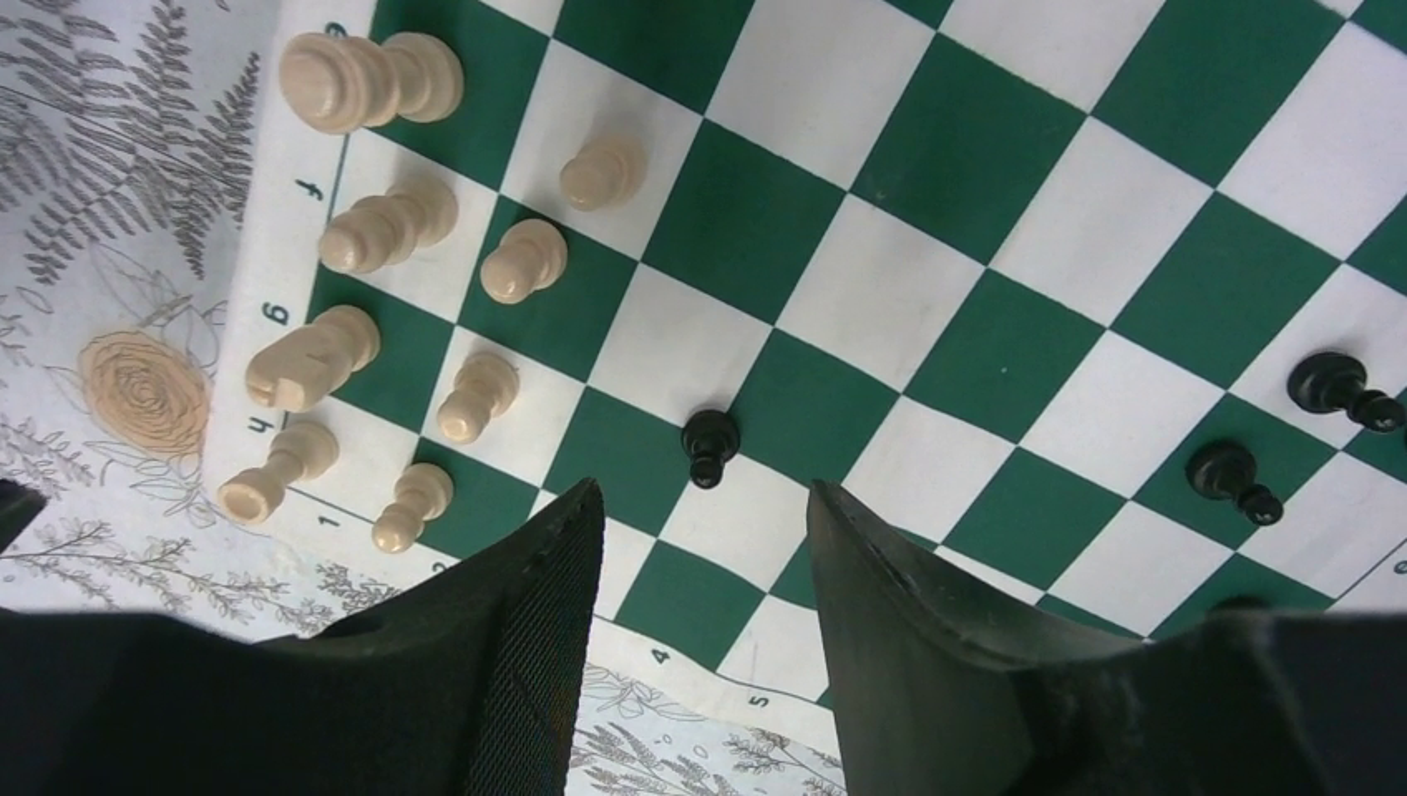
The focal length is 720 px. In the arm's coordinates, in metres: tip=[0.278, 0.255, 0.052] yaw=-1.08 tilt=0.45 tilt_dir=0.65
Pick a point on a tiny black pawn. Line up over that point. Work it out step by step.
Tiny black pawn: at (710, 438)
Going straight down, the gripper lands at: (720, 403)
Error right in the image ≈ -0.002 m
Error up in the image ≈ -0.007 m
Image right, in the arm's axes = (cos(yaw), sin(yaw)) = (cos(-1.08), sin(-1.08)) = (0.471, -0.882)
Image up, in the arm's axes = (-sin(yaw), cos(yaw)) = (0.882, 0.471)
Move = error right × image right + error up × image up = -0.002 × (0.471, -0.882) + (-0.007) × (0.882, 0.471) = (-0.007, -0.002) m
Target = tip + move = (0.278, 0.255) + (-0.007, -0.002) = (0.271, 0.253) m
Distance to move = √((-0.007)² + (-0.002)²) = 0.007 m
Lined up before the move (within 0.02 m)? 0.007 < 0.02, so yes
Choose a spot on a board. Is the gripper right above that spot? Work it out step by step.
Board: at (999, 236)
Going straight down, the gripper lands at: (720, 403)
Error right in the image ≈ 0.065 m
Error up in the image ≈ 0.045 m
Image right, in the arm's axes = (cos(yaw), sin(yaw)) = (cos(-1.08), sin(-1.08)) = (0.471, -0.882)
Image up, in the arm's axes = (-sin(yaw), cos(yaw)) = (0.882, 0.471)
Move = error right × image right + error up × image up = 0.065 × (0.471, -0.882) + 0.045 × (0.882, 0.471) = (0.070, -0.036) m
Target = tip + move = (0.278, 0.255) + (0.070, -0.036) = (0.348, 0.219) m
Distance to move = √(0.070² + (-0.036)²) = 0.079 m
Lined up (within 0.02 m)? 0.079 ≥ 0.02, so no
